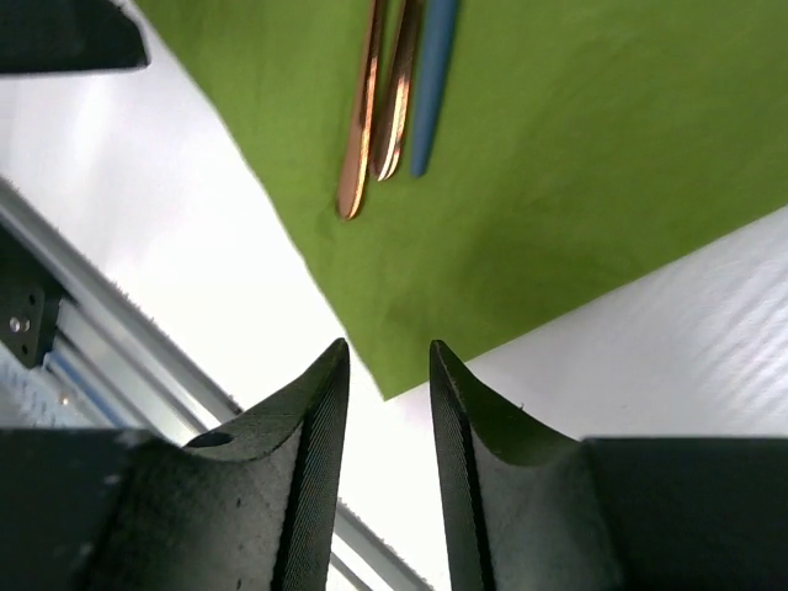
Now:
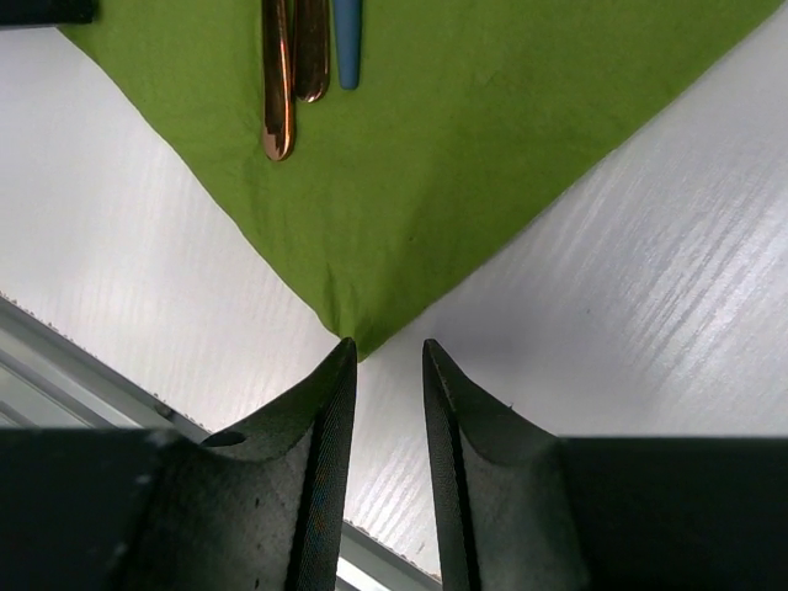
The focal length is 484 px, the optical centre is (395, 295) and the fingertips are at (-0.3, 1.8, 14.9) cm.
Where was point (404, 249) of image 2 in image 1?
[441, 317]
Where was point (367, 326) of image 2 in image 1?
[401, 373]
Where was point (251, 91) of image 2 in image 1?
[333, 159]
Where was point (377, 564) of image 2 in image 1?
[383, 563]
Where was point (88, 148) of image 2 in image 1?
[194, 172]
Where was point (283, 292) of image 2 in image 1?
[337, 329]
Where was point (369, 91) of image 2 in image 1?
[432, 184]
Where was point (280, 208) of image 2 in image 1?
[342, 260]
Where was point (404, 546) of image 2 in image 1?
[406, 549]
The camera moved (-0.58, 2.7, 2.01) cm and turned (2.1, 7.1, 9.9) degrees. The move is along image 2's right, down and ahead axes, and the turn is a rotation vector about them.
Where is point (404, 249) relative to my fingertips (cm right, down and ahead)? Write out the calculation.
Match in image 1: (441, 317)
Lens distortion: small
With the camera's turn undone = (441, 317) rotated by (-2.1, -7.1, -9.9) degrees = (386, 332)
Disparity in y = 332 − 249 = 83 px
Pixels from centre = 332 − 295 = 37 px
Depth = (focal length × move down − pixels from centre × move ahead) ÷ disparity = (484 × 2.7 − 37 × 2.01) ÷ 83 = (1306.8 − 74.37) ÷ 83 = 1232.43 ÷ 83 = 14.8 cm
Right of the camera = (x − centre x) × depth ÷ focal length = (404 − 395) × 14.8 ÷ 484 = 0.3 cm
Down from the camera = (y − centre y) × depth ÷ focal length = (249 − 295) × 14.8 ÷ 484 = -1.4 cm
Offset = (right, down, depth) − fingertips = (0.3, -1.4, 14.8) − (-0.3, 1.8, 14.9) = (0.6, -3.2, -0.1) cm
Is that point where the fingertips would close? no
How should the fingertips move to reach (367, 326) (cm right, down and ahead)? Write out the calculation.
Match in image 1: (401, 373)
Lens distortion: small
With the camera's turn undone = (401, 373) rotated by (-2.1, -7.1, -9.9) degrees = (356, 395)
Disparity in y = 395 − 326 = 69 px
Pixels from centre = 395 − 295 = 100 px
Depth = (focal length × move down − pixels from centre × move ahead) ÷ disparity = (484 × 2.7 − 100 × 2.01) ÷ 69 = (1306.8 − 201) ÷ 69 = 1105.8 ÷ 69 = 16.0 cm
Right of the camera = (x − centre x) × depth ÷ focal length = (367 − 395) × 16.0 ÷ 484 = -0.9 cm
Down from the camera = (y − centre y) × depth ÷ focal length = (326 − 295) × 16.0 ÷ 484 = 1.0 cm
Offset = (right, down, depth) − fingertips = (-0.9, 1.0, 16.0) − (-0.3, 1.8, 14.9) = (-0.6, -0.8, 1.1) cm
Is that point where the fingertips would close? maybe
